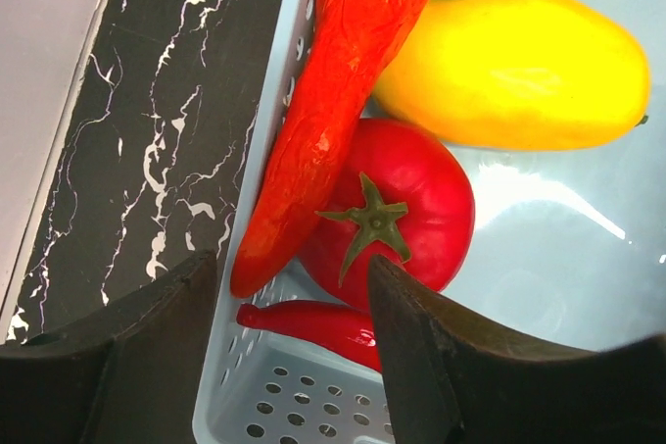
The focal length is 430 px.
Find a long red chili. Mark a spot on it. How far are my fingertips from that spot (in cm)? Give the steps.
Where the fingertips would meet: pixel (289, 263), depth ≈ 14.9 cm
Long red chili: pixel (330, 325), depth ≈ 18.4 cm
Forward = object depth − fingertip depth = 18.4 − 14.9 = 3.5 cm
Right of the fingertips ≈ 1.7 cm
Down from the fingertips ≈ 3.1 cm
Total distance = √(forward² + right² + down²) = √(3.5² + 1.7² + 3.1²) = 5.0 cm
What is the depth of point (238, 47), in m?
0.23
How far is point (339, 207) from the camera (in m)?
0.16
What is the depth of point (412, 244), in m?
0.16
